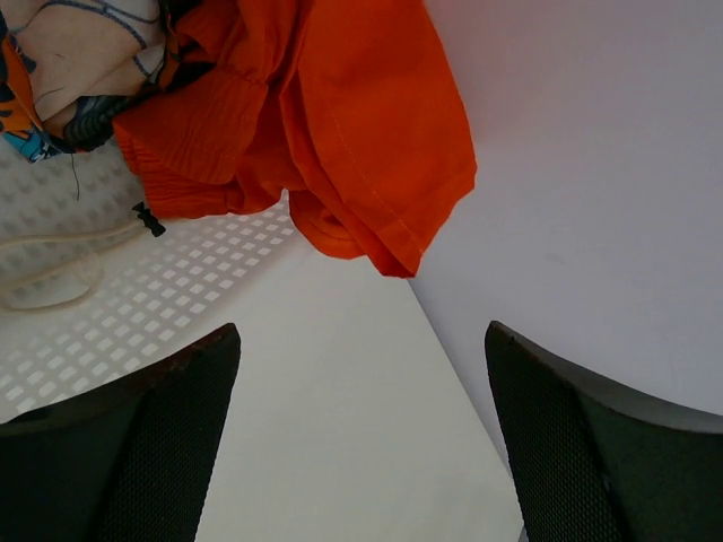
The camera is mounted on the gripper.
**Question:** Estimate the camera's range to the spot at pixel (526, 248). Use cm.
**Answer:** It's roughly 39.2 cm from the lens.

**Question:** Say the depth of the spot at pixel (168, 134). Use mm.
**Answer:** It's 193 mm away.

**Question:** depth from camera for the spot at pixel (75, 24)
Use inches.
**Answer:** About 6.3 in.

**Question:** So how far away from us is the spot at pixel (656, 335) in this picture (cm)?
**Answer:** Roughly 38.1 cm from the viewpoint.

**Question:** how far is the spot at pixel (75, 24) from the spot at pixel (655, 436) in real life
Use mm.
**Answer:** 210 mm

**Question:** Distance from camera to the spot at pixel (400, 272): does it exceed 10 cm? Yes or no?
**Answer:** Yes.

